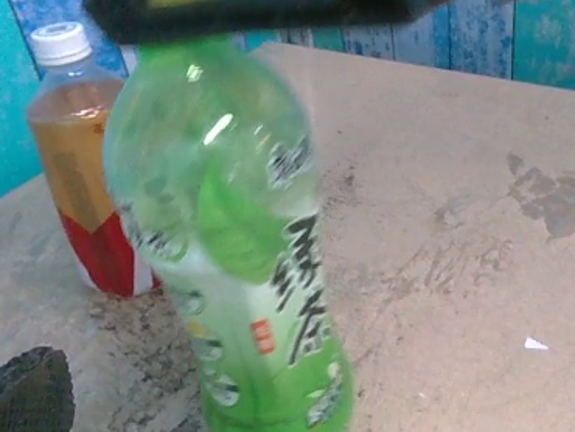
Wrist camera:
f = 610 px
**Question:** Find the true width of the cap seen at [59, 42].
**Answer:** 2.9 cm

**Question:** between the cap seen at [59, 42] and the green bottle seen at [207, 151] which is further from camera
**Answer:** the cap

